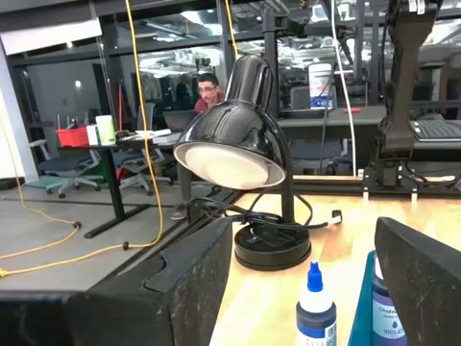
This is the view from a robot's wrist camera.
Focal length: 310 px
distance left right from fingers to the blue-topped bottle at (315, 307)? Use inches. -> 0.8 right
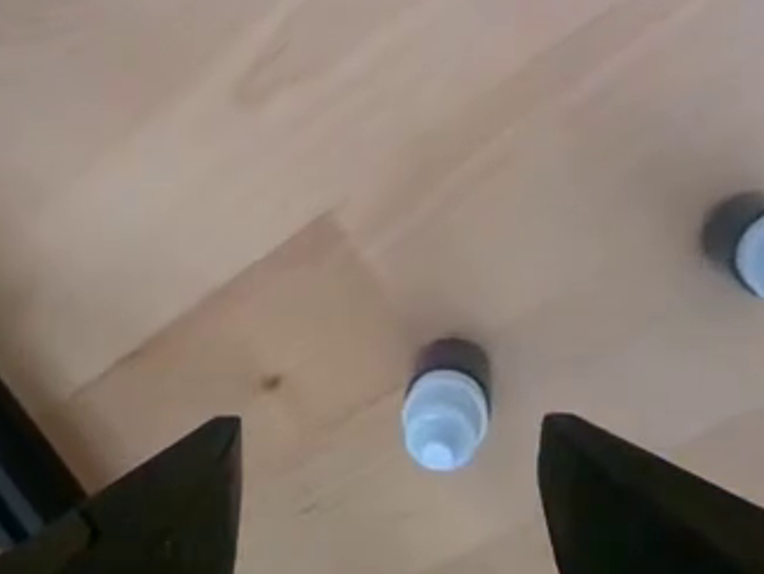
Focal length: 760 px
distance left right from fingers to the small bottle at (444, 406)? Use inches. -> 0.8 right
